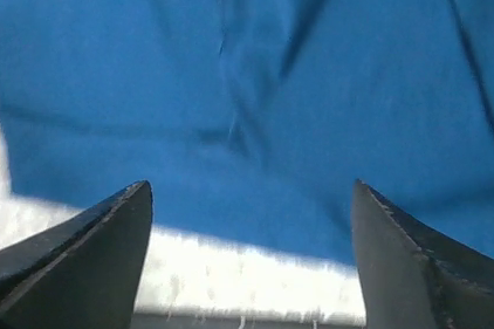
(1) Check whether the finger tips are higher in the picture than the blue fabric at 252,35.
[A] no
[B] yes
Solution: A
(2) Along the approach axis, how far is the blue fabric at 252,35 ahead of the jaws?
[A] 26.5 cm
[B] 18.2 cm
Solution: B
